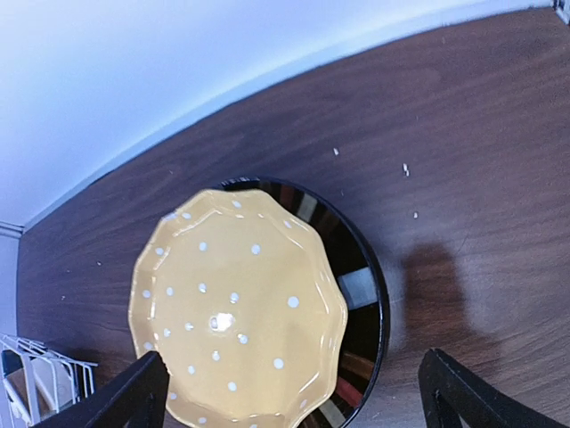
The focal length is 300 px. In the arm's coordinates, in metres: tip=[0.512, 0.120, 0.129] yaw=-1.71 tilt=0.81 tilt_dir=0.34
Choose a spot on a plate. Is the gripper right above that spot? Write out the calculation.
Plate: pixel (238, 303)
Where the gripper would land: (361, 338)
Gap right in the picture: about -0.090 m
Gap up in the picture: about 0.024 m
Picture right, in the arm's axes = (cos(yaw), sin(yaw)) = (cos(-1.71), sin(-1.71)) = (-0.139, -0.990)
Picture up, in the arm's axes = (-sin(yaw), cos(yaw)) = (0.990, -0.139)
Move = gap right * picture right + gap up * picture up = -0.090 * (-0.139, -0.990) + 0.024 * (0.990, -0.139) = (0.036, 0.086) m
Target = tip + move = (0.512, 0.120) + (0.036, 0.086) = (0.548, 0.206) m
Distance to move = sqrt(0.036^2 + 0.086^2) = 0.093 m
Lined up (within 0.02 m)? 0.093 >= 0.02, so no
